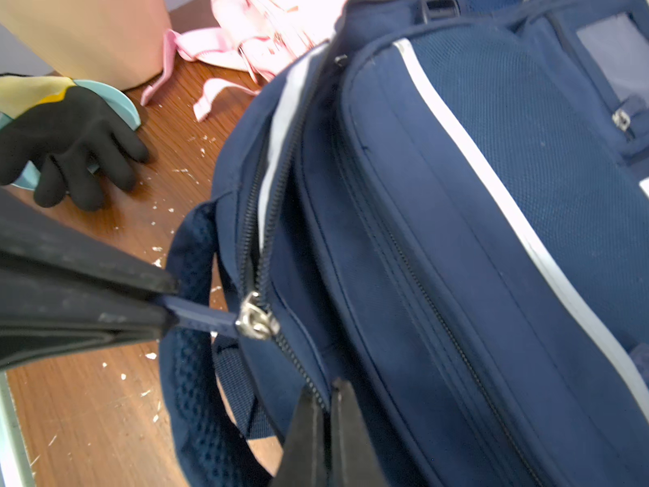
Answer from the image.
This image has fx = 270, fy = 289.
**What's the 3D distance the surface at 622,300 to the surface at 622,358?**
It comes to 1.0 in.

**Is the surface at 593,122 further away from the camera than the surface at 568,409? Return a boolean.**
true

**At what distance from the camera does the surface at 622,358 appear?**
Depth: 5.2 in.

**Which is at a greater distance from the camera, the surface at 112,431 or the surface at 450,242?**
The surface at 112,431 is more distant.

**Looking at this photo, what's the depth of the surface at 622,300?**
5.6 in.

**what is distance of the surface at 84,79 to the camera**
Close to 11.8 in.

